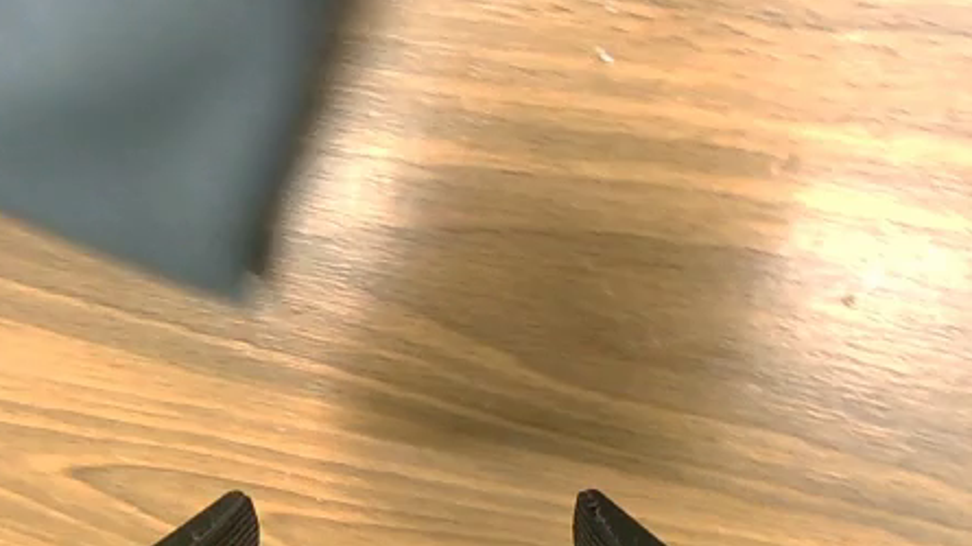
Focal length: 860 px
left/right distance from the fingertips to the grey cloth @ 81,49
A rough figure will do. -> left by 0.05 m
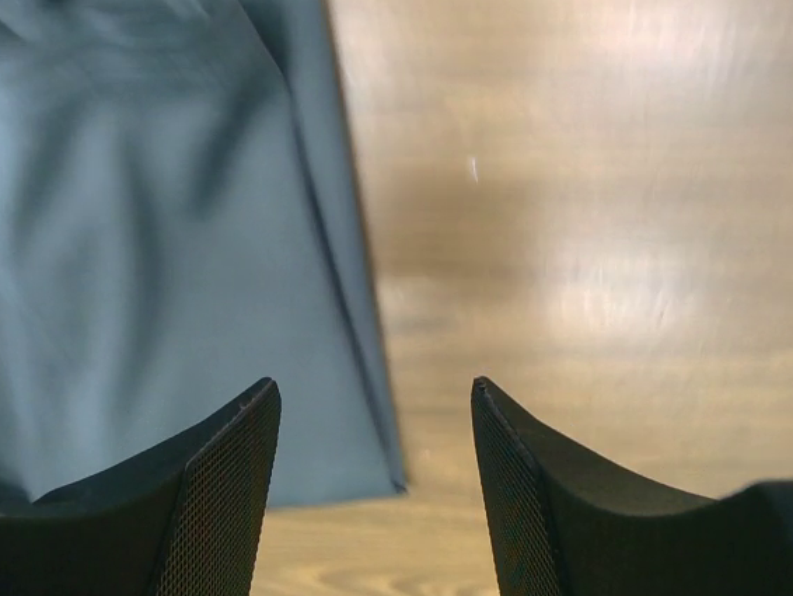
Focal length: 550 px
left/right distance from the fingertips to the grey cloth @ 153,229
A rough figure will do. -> left by 0.08 m
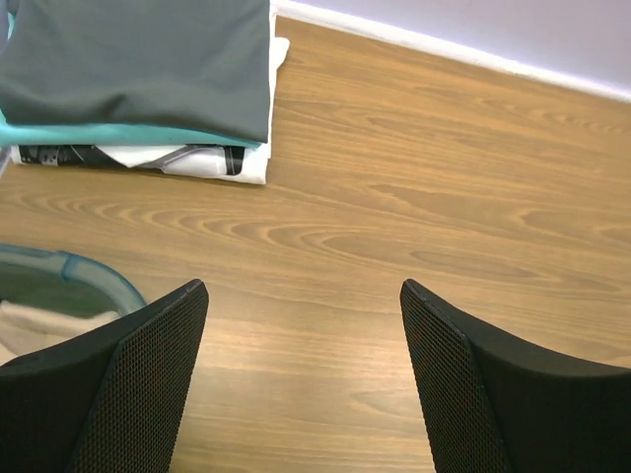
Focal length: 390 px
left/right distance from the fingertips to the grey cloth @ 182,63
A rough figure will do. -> left by 0.11 m
